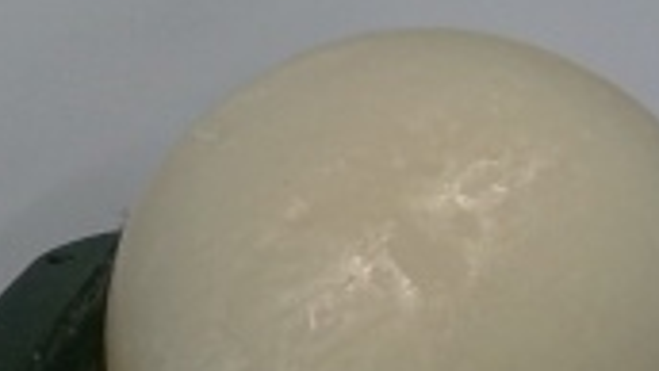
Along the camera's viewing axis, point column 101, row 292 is eight centimetres out.
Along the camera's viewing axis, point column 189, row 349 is seven centimetres out.
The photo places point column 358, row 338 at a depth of seven centimetres.
